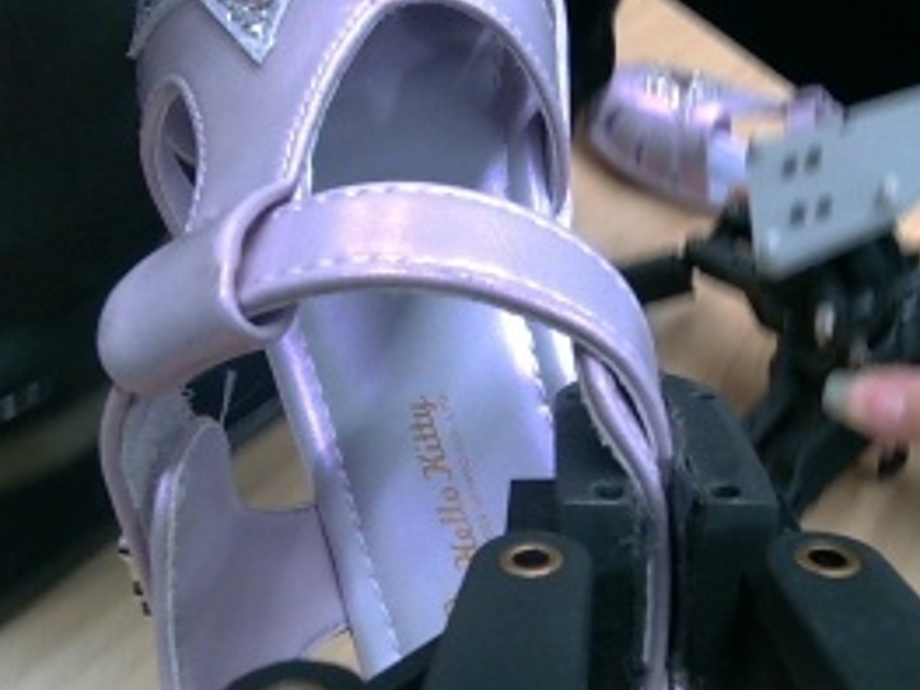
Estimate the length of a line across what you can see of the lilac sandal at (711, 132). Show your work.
Physical size: about 6.3 cm
Endpoints: (699, 208), (719, 83)
Size in the image = sqrt((719 - 699)^2 + (208 - 83)^2) = 127 px
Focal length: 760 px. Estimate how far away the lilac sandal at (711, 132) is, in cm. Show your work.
Distance = focal length * physical size / size in the image = 760 * 6.3 / 127 = 37.7 cm
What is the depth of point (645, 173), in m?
0.400
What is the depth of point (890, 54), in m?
0.762
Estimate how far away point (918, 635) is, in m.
0.061
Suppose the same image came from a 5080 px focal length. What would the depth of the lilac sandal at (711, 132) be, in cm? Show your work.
Distance = focal length * physical size / size in the image = 5080 * 6.3 / 127 = 252.0 cm
